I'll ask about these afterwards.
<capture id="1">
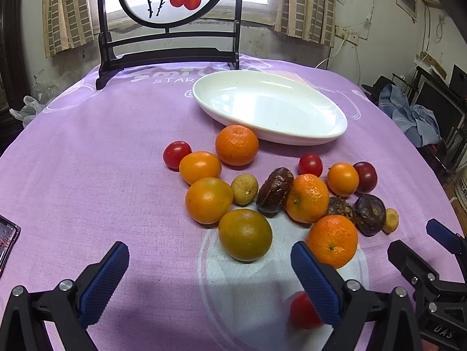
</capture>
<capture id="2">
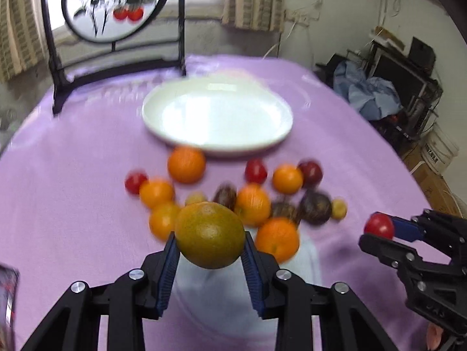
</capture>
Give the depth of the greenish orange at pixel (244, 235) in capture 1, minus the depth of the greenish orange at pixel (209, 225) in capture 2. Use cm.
3.3 centimeters.

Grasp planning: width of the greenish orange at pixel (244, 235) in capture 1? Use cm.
Approx. 3.6 centimeters.

